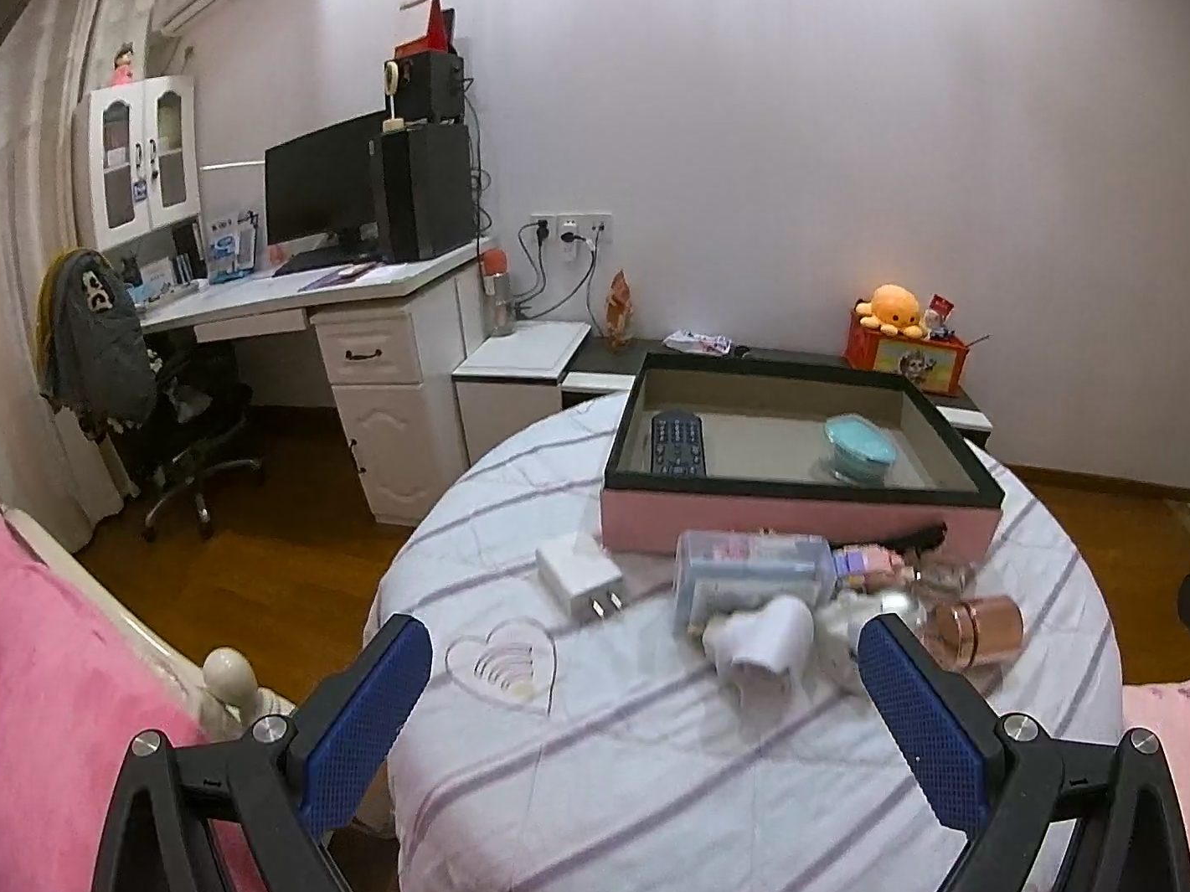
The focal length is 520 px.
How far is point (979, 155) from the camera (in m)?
1.09
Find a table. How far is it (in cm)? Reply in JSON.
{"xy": [736, 822], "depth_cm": 19.8}
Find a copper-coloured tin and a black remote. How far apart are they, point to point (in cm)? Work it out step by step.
Copper-coloured tin: pixel (979, 630), depth ≈ 24.1 cm
Black remote: pixel (677, 441), depth ≈ 43.4 cm
Gap in the image plane ≈ 20.2 cm
Depth gap = 43.4 - 24.1 = 19.3 cm
Distance = √(gap in the image plane² + depth gap²) = √(20.2² + 19.3²) = 27.9 cm
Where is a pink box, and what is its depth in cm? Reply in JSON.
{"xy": [786, 517], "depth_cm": 32.2}
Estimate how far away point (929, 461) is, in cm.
42.1
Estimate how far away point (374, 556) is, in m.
1.32
